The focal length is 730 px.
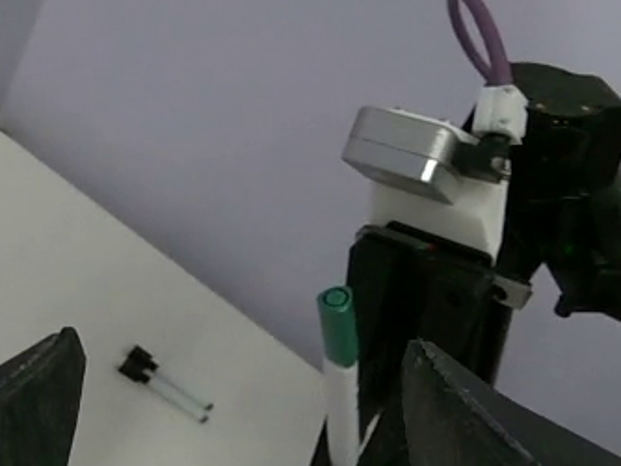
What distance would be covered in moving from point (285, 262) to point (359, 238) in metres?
0.608

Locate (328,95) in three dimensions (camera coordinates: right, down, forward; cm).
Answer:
(1.9, -15.5, 83.8)

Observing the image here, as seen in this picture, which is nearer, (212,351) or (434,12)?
(434,12)

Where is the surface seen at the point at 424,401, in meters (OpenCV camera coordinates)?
(0.020, 0.029, 0.126)

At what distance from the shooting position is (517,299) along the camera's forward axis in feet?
1.015

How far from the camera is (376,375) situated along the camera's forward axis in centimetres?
32.4

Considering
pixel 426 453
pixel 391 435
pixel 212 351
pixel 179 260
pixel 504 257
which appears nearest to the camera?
pixel 426 453

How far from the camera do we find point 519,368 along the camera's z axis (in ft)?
2.946

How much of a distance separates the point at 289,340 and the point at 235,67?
1.179 ft

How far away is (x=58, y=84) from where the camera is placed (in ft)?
3.015

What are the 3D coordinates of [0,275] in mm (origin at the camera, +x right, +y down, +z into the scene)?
(-321, 44, 735)

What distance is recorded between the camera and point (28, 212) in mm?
833

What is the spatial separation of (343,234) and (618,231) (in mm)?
526

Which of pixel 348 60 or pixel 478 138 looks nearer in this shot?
pixel 478 138

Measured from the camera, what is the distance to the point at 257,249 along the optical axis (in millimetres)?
931

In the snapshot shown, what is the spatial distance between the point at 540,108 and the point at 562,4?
1.545ft

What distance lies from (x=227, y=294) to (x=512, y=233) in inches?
24.81

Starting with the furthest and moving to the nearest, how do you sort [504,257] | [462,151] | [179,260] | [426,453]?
[179,260], [504,257], [462,151], [426,453]

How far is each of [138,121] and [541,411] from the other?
620 millimetres

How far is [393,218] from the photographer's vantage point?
1.088 ft

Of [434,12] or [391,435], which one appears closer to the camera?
[391,435]

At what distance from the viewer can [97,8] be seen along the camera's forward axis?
869 mm

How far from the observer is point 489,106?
285mm
